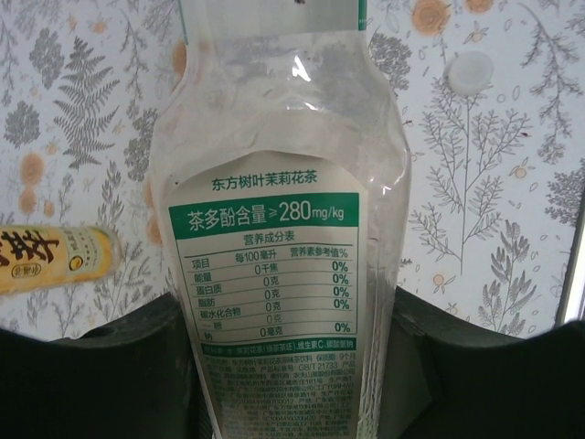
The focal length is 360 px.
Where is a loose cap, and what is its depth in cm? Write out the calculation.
Location: (471, 71)
Opposite edges: (468, 51), (468, 95)
Apparent span = 95 − 51 = 44 px
Physical span ≈ 3.7 cm
Depth = focal length × physical span / apparent span = 360 × 3.7 / 44 = 30.3 cm
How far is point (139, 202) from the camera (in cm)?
39.4
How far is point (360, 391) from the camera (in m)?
0.092
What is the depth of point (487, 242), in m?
0.290
